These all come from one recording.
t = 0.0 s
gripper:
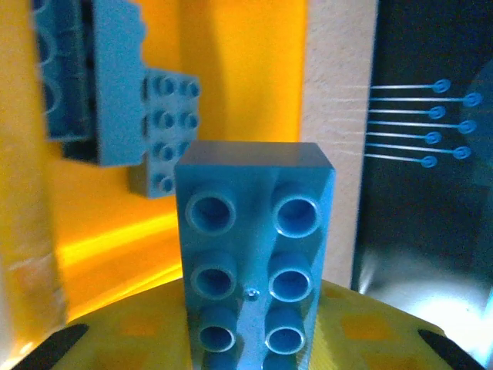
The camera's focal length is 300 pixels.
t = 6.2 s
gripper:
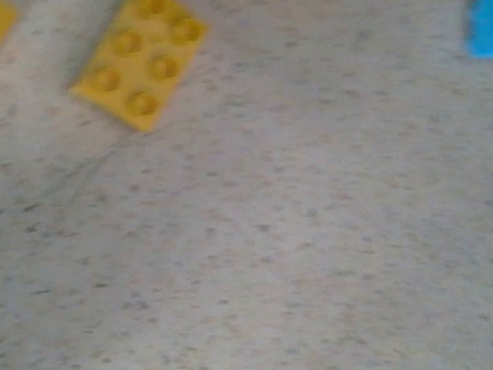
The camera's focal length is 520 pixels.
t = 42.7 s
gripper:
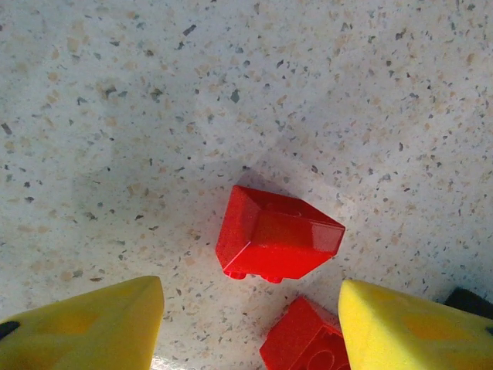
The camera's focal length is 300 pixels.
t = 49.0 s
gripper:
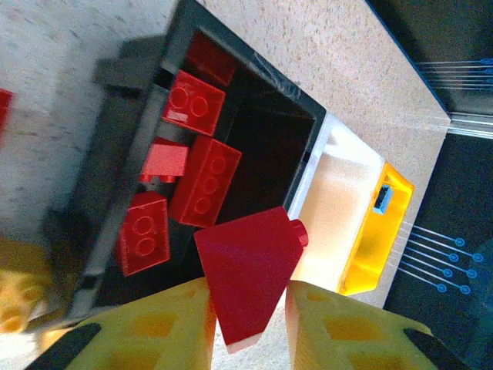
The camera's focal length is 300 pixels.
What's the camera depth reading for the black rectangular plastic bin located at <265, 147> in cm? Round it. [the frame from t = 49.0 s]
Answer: 22cm
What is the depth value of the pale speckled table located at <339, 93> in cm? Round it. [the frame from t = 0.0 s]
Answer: 37cm
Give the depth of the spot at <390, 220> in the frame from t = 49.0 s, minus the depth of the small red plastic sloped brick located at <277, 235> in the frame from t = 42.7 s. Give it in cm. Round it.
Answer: 28cm
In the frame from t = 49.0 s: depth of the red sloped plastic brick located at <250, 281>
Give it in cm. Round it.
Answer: 8cm
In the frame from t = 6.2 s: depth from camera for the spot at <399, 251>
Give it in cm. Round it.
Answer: 29cm
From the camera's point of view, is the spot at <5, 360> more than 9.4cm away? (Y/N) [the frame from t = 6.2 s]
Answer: Y
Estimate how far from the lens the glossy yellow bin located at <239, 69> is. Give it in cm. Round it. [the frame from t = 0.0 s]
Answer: 14cm
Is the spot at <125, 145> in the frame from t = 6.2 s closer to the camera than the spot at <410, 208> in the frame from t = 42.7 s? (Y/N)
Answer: N
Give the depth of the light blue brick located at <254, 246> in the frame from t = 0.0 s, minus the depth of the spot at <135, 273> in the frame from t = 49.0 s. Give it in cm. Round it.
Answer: -15cm
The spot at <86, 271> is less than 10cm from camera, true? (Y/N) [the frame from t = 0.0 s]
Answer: N
